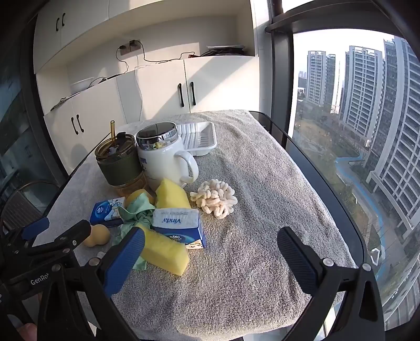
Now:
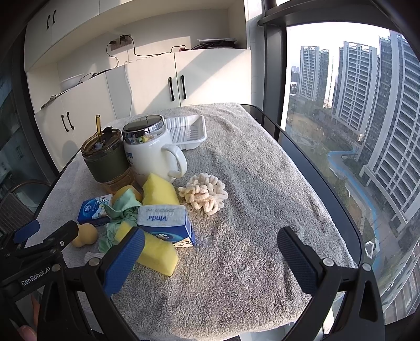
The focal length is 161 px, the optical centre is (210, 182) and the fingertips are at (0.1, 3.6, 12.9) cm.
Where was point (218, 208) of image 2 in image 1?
[227, 213]
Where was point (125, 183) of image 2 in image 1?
[137, 186]
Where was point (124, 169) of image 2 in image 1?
[136, 173]
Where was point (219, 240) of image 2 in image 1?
[228, 243]
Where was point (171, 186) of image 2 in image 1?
[183, 191]
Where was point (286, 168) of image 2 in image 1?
[293, 174]
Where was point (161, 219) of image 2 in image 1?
[176, 221]
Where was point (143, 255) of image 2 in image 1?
[155, 255]
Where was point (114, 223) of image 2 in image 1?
[127, 224]
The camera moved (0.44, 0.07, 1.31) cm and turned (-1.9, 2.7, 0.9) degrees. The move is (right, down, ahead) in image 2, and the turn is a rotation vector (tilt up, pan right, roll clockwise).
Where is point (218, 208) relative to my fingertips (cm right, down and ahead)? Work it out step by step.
Same point in image 1: (227, 213)
Lens distortion: small
With the camera's turn undone = (227, 213) rotated by (1.9, -2.7, -0.9) degrees = (220, 207)
Disparity in x = 220 - 218 = 2 px, too small to triangulate
Estimated depth ≈ 23.9 cm
Right of the camera ≈ 1.1 cm
Down from the camera ≈ 4.0 cm
From the fingertips = (right, down, depth) - fingertips = (1.1, 4.0, 23.9) - (0.1, 3.6, 12.9) = (1.0, 0.4, 11.0) cm
If I closed now, would that point be between the fingertips? no
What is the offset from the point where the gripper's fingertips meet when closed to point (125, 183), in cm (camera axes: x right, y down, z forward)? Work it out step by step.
Same point in image 1: (137, 186)
Lens distortion: too large to triangulate
Estimated depth ≈ 28.6 cm
Right of the camera ≈ -16.8 cm
Down from the camera ≈ 0.2 cm
From the fingertips = (right, down, depth) - fingertips = (-16.8, 0.2, 28.6) - (0.1, 3.6, 12.9) = (-16.9, -3.4, 15.7) cm
If I closed now, would that point be between the fingertips? no
